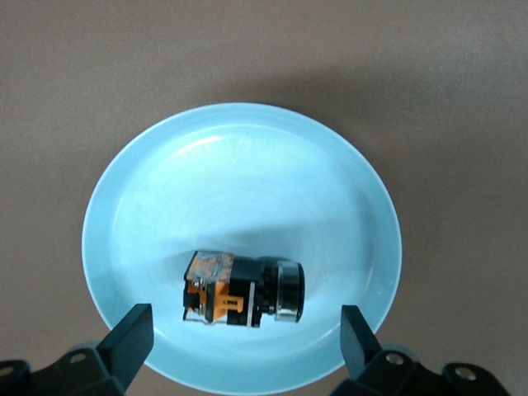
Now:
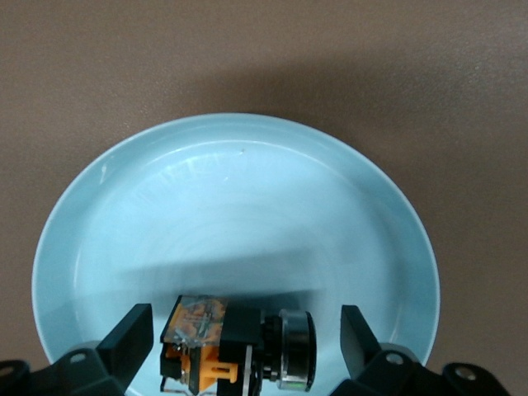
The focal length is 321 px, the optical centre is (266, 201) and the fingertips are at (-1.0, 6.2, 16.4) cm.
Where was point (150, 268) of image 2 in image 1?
[171, 230]
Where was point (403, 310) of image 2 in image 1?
[374, 271]
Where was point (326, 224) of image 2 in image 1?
[315, 194]
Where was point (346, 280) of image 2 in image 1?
[330, 240]
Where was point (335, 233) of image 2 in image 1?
[322, 201]
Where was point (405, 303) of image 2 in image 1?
[375, 265]
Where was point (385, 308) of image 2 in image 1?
[360, 264]
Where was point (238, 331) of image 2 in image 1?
[244, 273]
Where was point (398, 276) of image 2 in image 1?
[370, 238]
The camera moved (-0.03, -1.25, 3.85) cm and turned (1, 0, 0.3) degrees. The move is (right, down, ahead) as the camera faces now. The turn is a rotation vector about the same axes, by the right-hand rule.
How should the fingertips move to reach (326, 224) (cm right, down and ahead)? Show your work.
Match in image 1: (315, 194)
Lens distortion: small
Corrected for the turn = (315, 194) rotated by (-1, 0, -0.3) degrees = (315, 199)
Shift in y = 199 - 224 = -25 px
Pixels from centre = 199 - 201 = -2 px
Depth = (focal length * move down - pixels from centre * move ahead) / shift = (321 * (-1.25) - (-2) * 3.85) / (-25) = (-401.25 - (-7.7)) / (-25) = -393.55 / (-25) = 15.7 cm
Right of the camera = (x - centre x) * depth / focal length = (326 - 266) * 15.7 / 321 = 2.9 cm
Down from the camera = (y - centre y) * depth / focal length = (224 - 201) * 15.7 / 321 = 1.1 cm
From the fingertips = (right, down, depth) - fingertips = (2.9, 1.1, 15.7) - (-1.0, 6.2, 16.4) = (3.9, -5.1, -0.7) cm
If I closed now, would that point be between the fingertips? no
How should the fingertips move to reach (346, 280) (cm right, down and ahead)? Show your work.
Match in image 1: (330, 240)
Lens distortion: small
Corrected for the turn = (330, 240) rotated by (-1, 0, -0.3) degrees = (330, 245)
Shift in y = 245 - 280 = -35 px
Pixels from centre = 245 - 201 = 44 px
Depth = (focal length * move down - pixels from centre * move ahead) / shift = (321 * (-1.25) - 44 * 3.85) / (-35) = (-401.25 - 169.4) / (-35) = -570.65 / (-35) = 16.3 cm
Right of the camera = (x - centre x) * depth / focal length = (346 - 266) * 16.3 / 321 = 4.1 cm
Down from the camera = (y - centre y) * depth / focal length = (280 - 201) * 16.3 / 321 = 4.0 cm
From the fingertips = (right, down, depth) - fingertips = (4.1, 4.0, 16.3) - (-1.0, 6.2, 16.4) = (5.1, -2.2, -0.1) cm
If I closed now, would that point be between the fingertips? no
